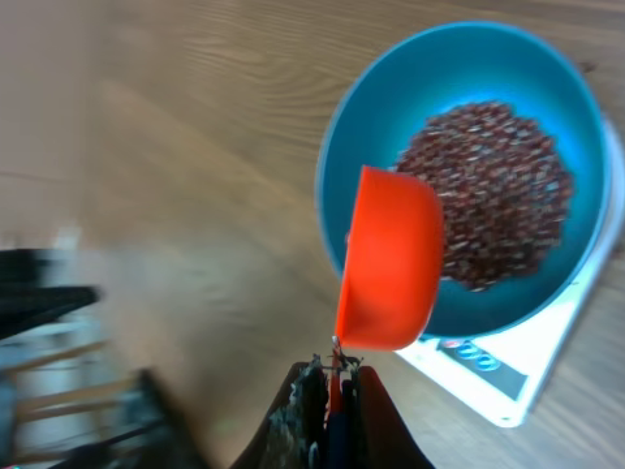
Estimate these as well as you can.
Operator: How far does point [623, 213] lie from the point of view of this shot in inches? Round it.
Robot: 9
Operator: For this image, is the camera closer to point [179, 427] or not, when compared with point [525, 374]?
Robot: no
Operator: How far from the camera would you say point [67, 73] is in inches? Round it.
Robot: 32
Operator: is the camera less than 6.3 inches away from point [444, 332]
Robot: no
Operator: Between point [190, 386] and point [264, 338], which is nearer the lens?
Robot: point [264, 338]
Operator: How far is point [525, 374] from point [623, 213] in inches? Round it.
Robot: 5
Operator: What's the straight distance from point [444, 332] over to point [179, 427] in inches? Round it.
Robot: 19
